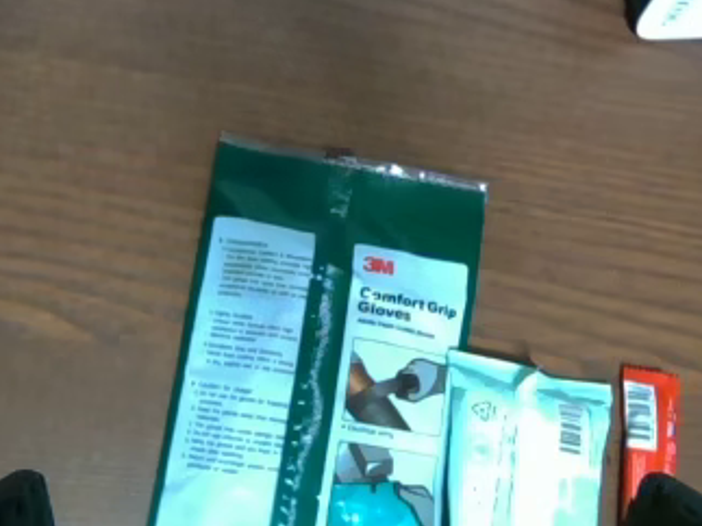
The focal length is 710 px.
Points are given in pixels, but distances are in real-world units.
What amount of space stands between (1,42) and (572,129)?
0.306m

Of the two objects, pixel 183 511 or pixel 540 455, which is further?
pixel 540 455

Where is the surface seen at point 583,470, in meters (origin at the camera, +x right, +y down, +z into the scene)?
(0.108, 0.096, 0.329)

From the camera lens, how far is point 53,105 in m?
0.352

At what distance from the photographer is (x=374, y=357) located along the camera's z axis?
0.334m

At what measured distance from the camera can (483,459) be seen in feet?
1.046

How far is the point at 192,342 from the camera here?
326 millimetres

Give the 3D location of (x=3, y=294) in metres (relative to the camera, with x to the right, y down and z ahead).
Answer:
(-0.164, 0.015, 0.327)

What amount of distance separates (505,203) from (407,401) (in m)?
0.119

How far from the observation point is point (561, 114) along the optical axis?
1.291 ft

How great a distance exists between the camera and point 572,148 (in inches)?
15.34

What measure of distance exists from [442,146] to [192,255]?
14.3 cm

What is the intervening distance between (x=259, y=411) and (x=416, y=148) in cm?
15.9

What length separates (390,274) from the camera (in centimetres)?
34.7

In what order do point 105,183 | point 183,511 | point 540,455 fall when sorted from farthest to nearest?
1. point 105,183
2. point 540,455
3. point 183,511

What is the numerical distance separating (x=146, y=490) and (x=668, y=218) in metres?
0.303

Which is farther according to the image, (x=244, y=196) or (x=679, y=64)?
(x=679, y=64)

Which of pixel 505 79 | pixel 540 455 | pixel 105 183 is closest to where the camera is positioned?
pixel 540 455

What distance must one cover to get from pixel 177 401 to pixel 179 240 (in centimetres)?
7.9

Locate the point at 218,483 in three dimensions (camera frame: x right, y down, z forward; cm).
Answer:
(-5.8, 9.7, 30.8)

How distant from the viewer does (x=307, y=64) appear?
0.378 meters

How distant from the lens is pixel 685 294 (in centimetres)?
38.0

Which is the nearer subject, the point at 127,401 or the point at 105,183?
the point at 127,401
